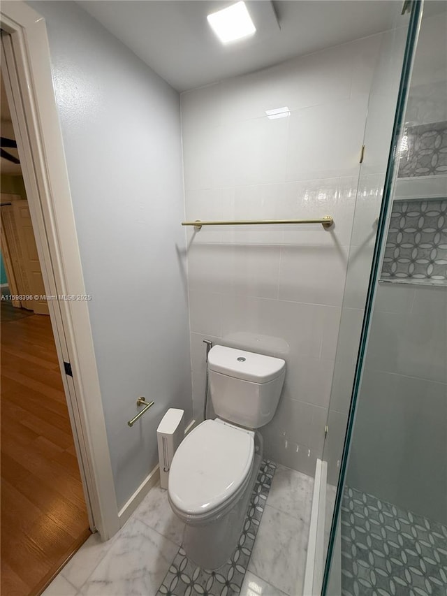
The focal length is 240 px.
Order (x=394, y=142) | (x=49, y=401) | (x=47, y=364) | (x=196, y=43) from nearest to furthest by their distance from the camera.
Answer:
(x=394, y=142), (x=196, y=43), (x=49, y=401), (x=47, y=364)

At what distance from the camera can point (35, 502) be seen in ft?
4.42

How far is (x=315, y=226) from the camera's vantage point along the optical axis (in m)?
1.17

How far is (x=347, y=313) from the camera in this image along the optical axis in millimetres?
1009

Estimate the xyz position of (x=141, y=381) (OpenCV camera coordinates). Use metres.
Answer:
(-0.45, 0.46, 1.28)

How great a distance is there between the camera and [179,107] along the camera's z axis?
1.36 metres

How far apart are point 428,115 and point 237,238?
36.3 inches

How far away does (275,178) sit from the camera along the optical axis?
4.00ft

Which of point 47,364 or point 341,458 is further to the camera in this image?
point 47,364

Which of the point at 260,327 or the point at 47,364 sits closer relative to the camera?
the point at 260,327

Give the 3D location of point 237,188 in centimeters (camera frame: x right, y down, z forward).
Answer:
(8, -61, 131)

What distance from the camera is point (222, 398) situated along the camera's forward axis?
1.40 metres

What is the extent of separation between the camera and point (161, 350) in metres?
1.41

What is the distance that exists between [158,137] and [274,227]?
30.2 inches

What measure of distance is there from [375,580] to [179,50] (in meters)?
2.34

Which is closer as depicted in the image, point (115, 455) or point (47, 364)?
point (115, 455)

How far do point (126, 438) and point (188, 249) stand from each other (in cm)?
112

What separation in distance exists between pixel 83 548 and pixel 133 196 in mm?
1727

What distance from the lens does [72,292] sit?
0.88 metres

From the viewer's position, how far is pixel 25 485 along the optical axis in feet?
4.69

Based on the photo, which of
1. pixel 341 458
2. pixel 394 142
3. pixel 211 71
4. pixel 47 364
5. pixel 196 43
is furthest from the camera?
pixel 47 364

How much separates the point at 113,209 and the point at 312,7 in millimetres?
1033

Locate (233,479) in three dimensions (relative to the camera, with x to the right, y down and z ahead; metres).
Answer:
(0.04, 0.80, 1.03)
